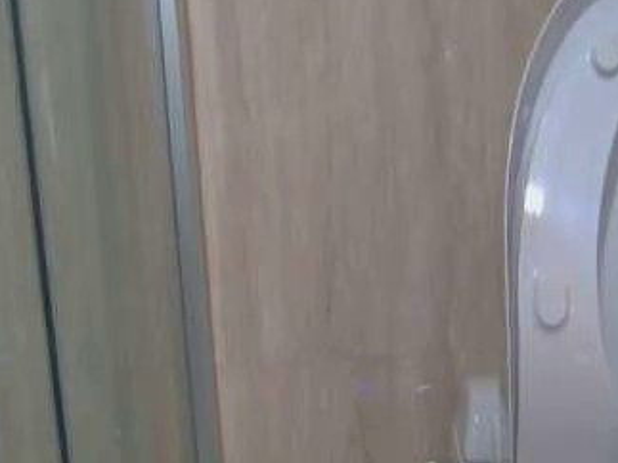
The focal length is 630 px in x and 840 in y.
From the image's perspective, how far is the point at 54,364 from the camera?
66.0 cm

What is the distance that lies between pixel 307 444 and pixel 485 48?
0.532m

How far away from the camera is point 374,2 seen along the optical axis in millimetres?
912

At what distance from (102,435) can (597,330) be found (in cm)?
55.8

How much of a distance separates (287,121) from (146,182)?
213 millimetres

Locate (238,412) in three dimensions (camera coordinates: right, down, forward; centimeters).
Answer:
(-10.9, 21.7, 99.0)

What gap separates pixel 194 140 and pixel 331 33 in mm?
236

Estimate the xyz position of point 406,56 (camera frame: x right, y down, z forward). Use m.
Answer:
(0.146, -0.191, 0.910)

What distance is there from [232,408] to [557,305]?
58.1cm

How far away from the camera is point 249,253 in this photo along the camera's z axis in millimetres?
966

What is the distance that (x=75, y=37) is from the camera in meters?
0.782

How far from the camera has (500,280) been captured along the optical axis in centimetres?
91.0

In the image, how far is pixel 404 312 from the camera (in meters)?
0.940

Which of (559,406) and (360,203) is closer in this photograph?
(559,406)

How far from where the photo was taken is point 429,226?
3.032 ft

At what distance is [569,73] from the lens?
0.612 m

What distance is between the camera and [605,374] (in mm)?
552

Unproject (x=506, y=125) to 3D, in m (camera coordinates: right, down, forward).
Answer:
(0.293, -0.118, 0.892)

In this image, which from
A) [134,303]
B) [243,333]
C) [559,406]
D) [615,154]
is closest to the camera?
[559,406]

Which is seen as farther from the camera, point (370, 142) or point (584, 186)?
point (370, 142)

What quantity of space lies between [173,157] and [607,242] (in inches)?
24.16

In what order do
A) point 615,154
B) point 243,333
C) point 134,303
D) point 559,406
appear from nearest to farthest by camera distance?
1. point 559,406
2. point 615,154
3. point 134,303
4. point 243,333
